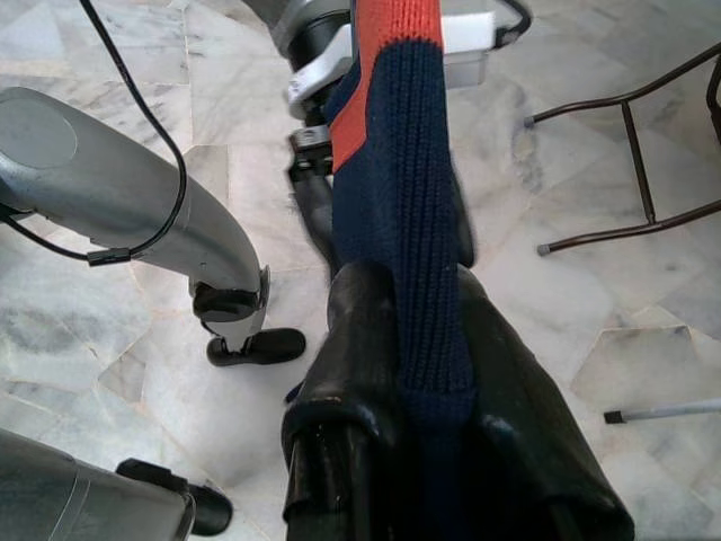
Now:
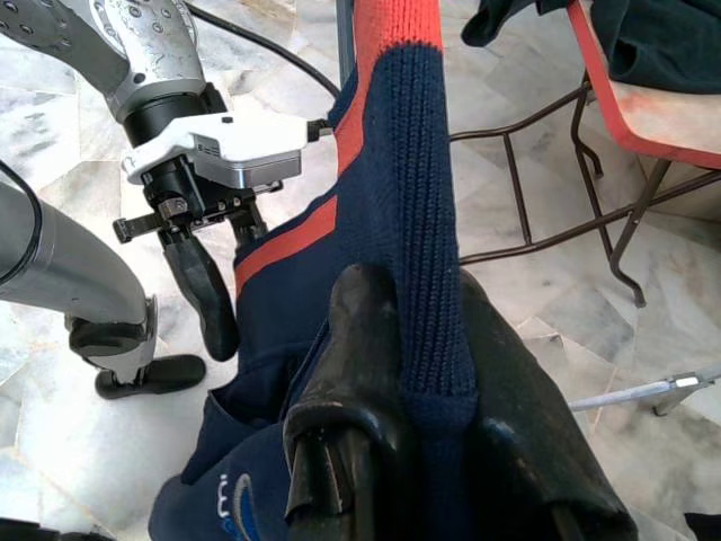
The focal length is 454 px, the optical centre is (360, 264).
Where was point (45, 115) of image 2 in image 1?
[164, 105]
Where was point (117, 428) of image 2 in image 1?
[226, 394]
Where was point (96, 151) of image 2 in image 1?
[206, 136]
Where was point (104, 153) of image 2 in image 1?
[213, 138]
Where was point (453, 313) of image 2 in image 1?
on the gripper
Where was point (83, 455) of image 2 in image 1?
[197, 416]
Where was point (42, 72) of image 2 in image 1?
[162, 66]
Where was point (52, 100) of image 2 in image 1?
[170, 91]
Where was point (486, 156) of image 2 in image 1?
[598, 129]
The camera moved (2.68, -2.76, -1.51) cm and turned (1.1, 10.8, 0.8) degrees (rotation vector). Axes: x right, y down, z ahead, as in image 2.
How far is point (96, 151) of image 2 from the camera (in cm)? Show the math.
Match in image 1: (206, 136)
Lens distortion: small
Without the rotation = (206, 136) rotated by (-1.1, -10.8, -0.8) degrees = (102, 137)
Parallax in y = 137 - 151 = -14 px
Pixels from centre = 137 - 264 = -127 px
Depth = (focal length · move down - pixels from centre · move ahead) / parallax = (454 · (-2.76) - (-127) · (-1.51)) / (-14) = (-1253.04 - 191.77) / (-14) = -1444.81 / (-14) = 103.2 cm
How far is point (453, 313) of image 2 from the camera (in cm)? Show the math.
Match in image 1: it moves with the camera, so can't triangulate
Depth by eye ≈ 6.1 cm
